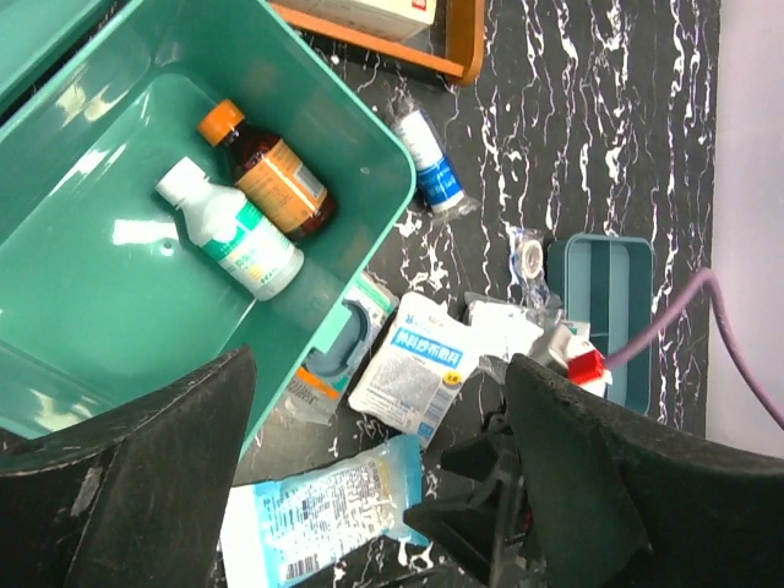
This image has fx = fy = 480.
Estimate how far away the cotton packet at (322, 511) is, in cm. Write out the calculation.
True span ≈ 7.2 cm
Opposite edges: (310, 472), (337, 560)
Apparent span = √((337 - 310)² + (560 - 472)²) = 92 px
Depth = focal length · true span / apparent span = 480 · 7.2 / 92 = 37.6 cm
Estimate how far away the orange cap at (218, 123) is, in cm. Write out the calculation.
True span ≈ 2.8 cm
Opposite edges: (204, 137), (236, 106)
Apparent span = √((236 - 204)² + (137 - 106)²) = 45 px
Depth = focal length · true span / apparent span = 480 · 2.8 / 45 = 29.9 cm
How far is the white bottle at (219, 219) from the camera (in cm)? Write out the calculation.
True span ≈ 9.9 cm
Opposite edges: (170, 170), (286, 286)
Apparent span = √((286 - 170)² + (286 - 170)²) = 164 px
Depth = focal length · true span / apparent span = 480 · 9.9 / 164 = 29.0 cm
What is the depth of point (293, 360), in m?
0.244
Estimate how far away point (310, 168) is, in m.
0.338
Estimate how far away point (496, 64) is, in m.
0.465
